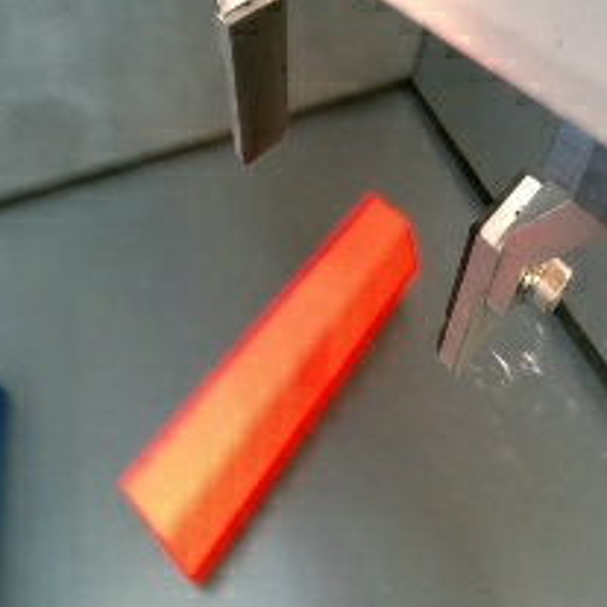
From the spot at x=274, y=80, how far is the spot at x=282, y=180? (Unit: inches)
I get 4.9 inches.
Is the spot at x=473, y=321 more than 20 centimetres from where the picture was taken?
no
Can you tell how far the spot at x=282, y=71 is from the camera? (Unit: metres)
0.165 metres, roughly.
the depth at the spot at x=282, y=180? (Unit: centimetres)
The camera is 28.9 centimetres from the spot at x=282, y=180.
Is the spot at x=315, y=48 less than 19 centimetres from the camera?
no
